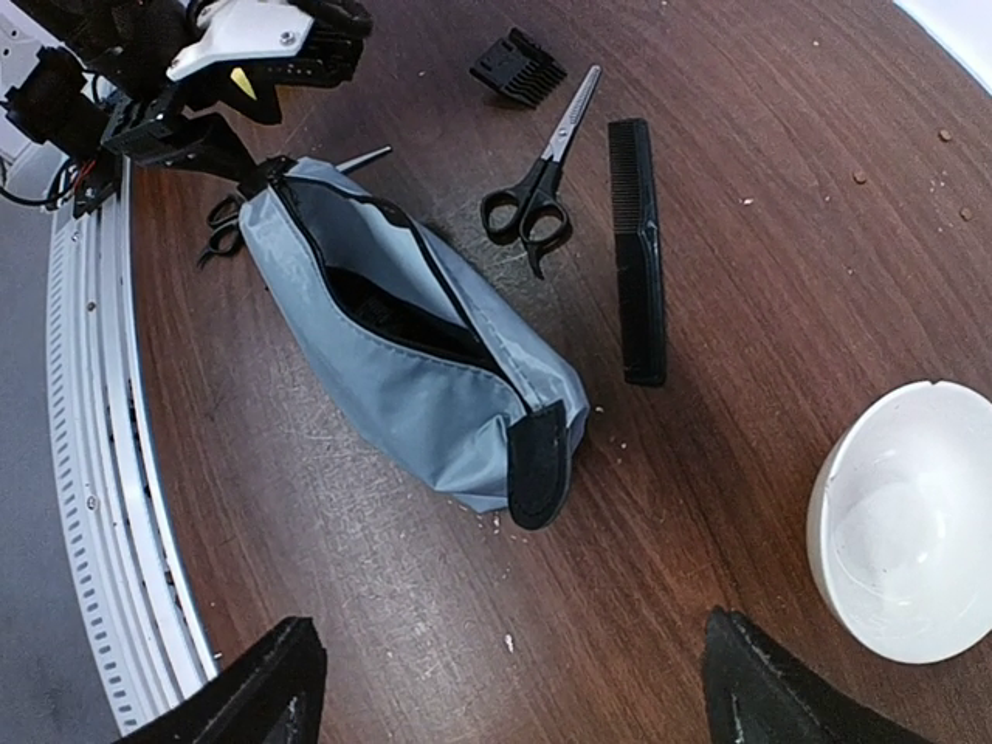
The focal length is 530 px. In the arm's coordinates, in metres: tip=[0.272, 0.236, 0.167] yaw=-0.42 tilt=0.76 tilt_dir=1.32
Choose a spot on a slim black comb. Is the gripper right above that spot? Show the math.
Slim black comb: at (639, 256)
Going straight down, the gripper lands at: (563, 585)
Error right in the picture ≈ 0.050 m
Error up in the picture ≈ 0.168 m
Picture right, in the arm's axes = (cos(yaw), sin(yaw)) = (cos(-0.42), sin(-0.42)) = (0.913, -0.408)
Picture up, in the arm's axes = (-sin(yaw), cos(yaw)) = (0.408, 0.913)
Move = error right × picture right + error up × picture up = 0.050 × (0.913, -0.408) + 0.168 × (0.408, 0.913) = (0.114, 0.133) m
Target = tip + move = (0.272, 0.236) + (0.114, 0.133) = (0.386, 0.369) m
Length of the move = √(0.114² + 0.133²) = 0.175 m
Lined up (within 0.02 m)? 0.175 ≥ 0.02, so no
